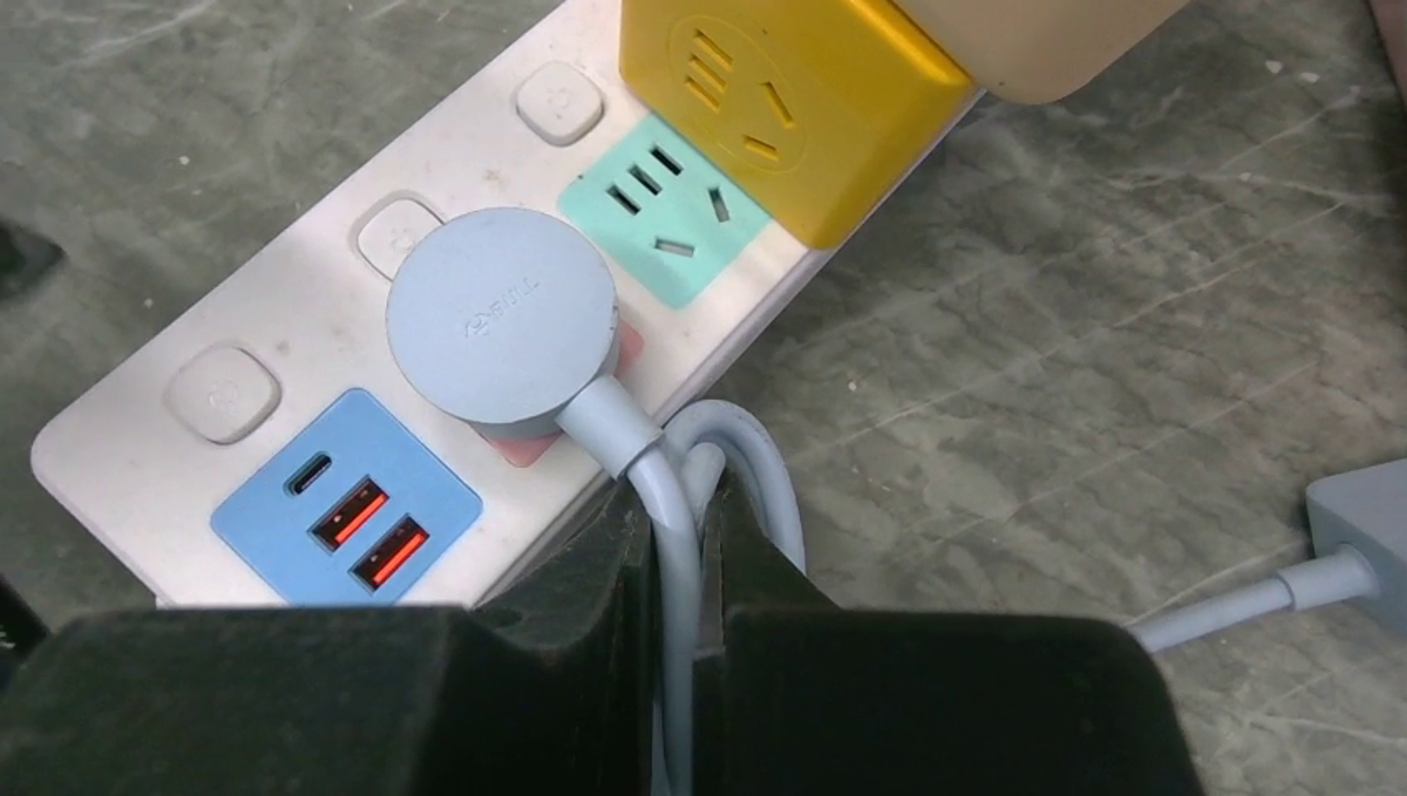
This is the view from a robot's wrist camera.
> What's the light blue power strip @ (x=354, y=460)'s width? [m]
0.034 metres
> What distance is the white power strip @ (x=173, y=431) from the camera at? [m]
0.125 metres
